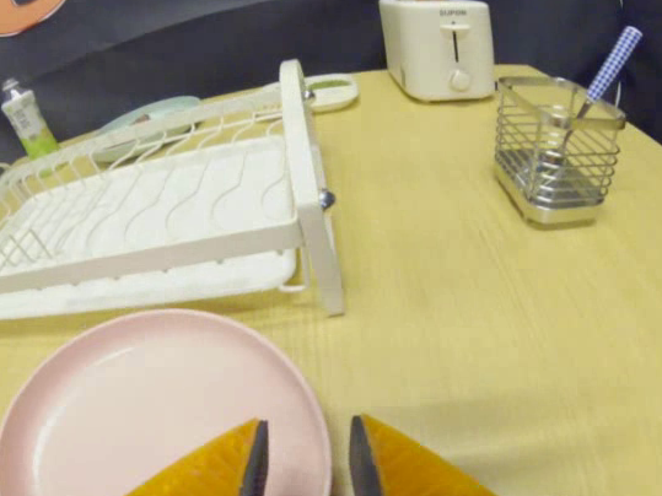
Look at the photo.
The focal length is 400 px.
The depth of the white dish rack at (x=155, y=210) is 37.0 centimeters.
Judging by eye, the surface at (x=434, y=253) is 28.3 centimeters from the camera.
Measured in 3D, the distance from the table at (x=536, y=346) to the pink plate at (x=143, y=418) is 23.6 centimeters.
From the lens, the table at (x=536, y=346) is about 20.4 centimeters away.
Measured point to point, the white dish rack at (x=155, y=210) and the small tube at (x=30, y=119) are 37.4 centimeters apart.
Seen from the camera, of the small tube at (x=30, y=119) and the pink plate at (x=143, y=418) the further one is the small tube.
From the lens, the cream toaster at (x=436, y=46) is about 42.6 centimeters away.
A straight line from the surface at (x=210, y=275) to the cream toaster at (x=436, y=46) would be 42.0 centimeters long.
